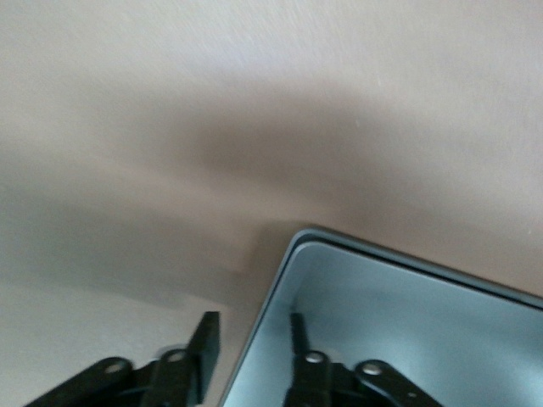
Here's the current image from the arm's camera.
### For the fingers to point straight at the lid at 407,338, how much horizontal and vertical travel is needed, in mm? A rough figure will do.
Right: 84 millimeters; down: 12 millimeters

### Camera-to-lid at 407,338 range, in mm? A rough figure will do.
Approx. 181 millimeters

